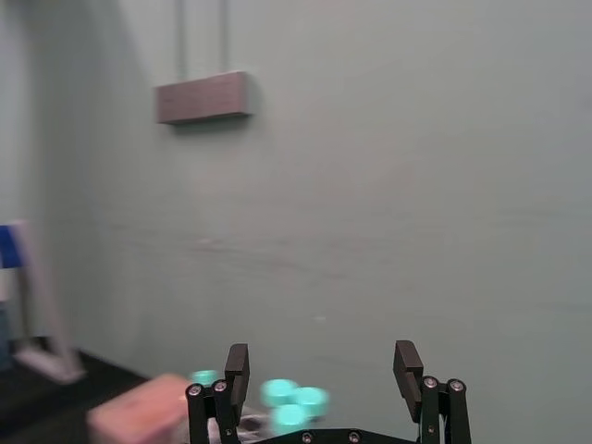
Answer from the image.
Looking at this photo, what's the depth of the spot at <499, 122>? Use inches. approximately 22.9 inches
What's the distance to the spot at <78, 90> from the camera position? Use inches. approximately 42.8 inches
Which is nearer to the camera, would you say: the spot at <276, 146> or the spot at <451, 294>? the spot at <451, 294>
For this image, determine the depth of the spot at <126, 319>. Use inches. approximately 42.9 inches
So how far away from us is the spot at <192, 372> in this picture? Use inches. approximately 38.3 inches
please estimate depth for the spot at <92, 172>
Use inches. approximately 43.1 inches
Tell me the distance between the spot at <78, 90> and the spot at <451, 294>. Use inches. approximately 45.6 inches
